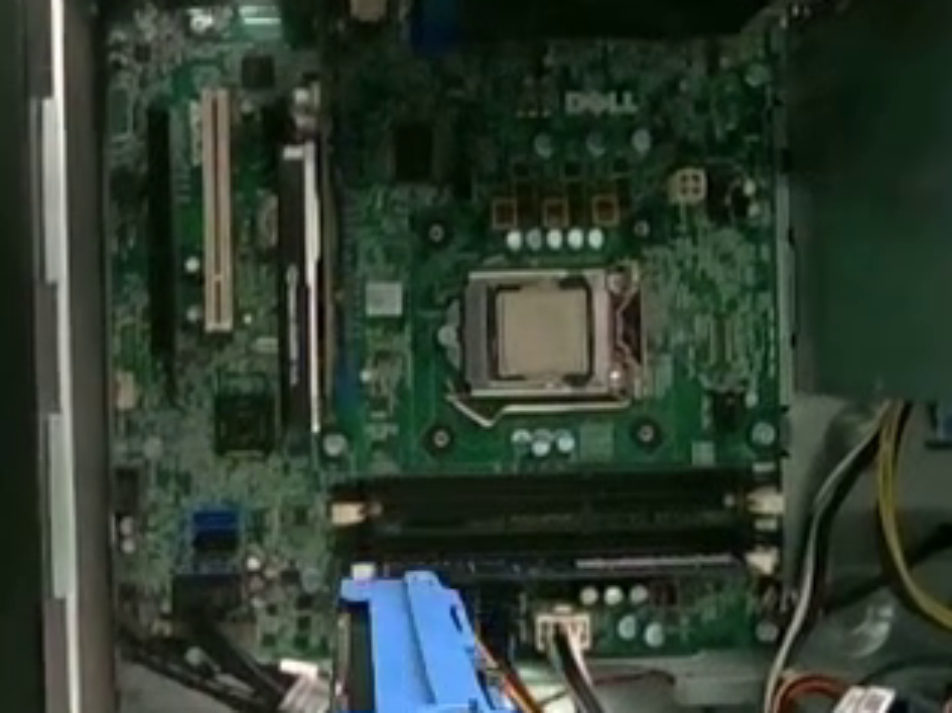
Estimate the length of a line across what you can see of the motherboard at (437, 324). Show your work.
Real span ≈ 24.3 cm
Opposite edges: (114, 327), (779, 322)
Apparent span = √((779 - 114)² + (327 - 322)²) = 665 px
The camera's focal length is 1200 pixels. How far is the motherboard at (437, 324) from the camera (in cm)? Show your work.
Distance = focal length × real span / apparent span = 1200 × 24.3 / 665 = 43.8 cm
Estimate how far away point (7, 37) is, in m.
0.280
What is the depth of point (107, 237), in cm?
43.7
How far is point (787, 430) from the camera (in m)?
0.443
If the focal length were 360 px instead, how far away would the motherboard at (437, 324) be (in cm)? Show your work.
Distance = focal length × real span / apparent span = 360 × 24.3 / 665 = 13.2 cm
